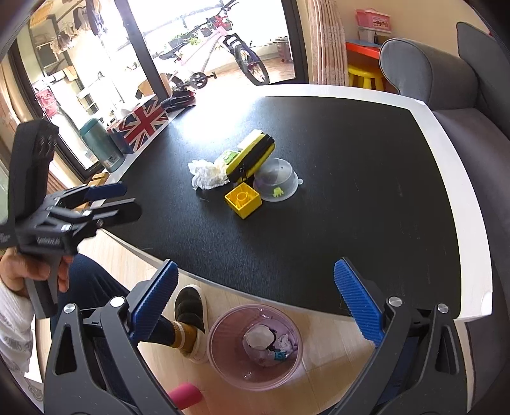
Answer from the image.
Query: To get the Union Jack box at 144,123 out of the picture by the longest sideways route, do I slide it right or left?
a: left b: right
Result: b
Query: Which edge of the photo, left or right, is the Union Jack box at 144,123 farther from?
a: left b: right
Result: b
